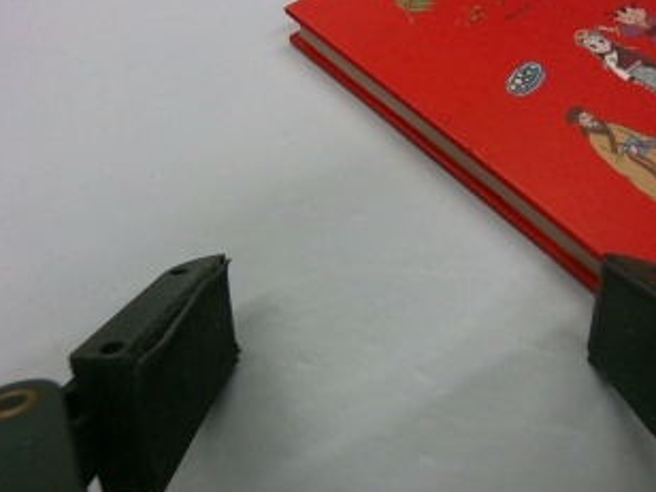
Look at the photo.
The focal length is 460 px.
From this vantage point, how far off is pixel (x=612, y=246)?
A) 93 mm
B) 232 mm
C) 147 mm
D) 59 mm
A)
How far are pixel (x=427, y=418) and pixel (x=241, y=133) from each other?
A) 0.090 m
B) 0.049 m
A)
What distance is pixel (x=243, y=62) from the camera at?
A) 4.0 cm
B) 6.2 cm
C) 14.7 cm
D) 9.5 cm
C)
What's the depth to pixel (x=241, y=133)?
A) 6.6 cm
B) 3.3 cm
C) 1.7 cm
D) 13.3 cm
D)
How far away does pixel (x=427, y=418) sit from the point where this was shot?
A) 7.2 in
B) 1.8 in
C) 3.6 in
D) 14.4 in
C)
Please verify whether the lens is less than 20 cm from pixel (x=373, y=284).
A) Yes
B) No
A)
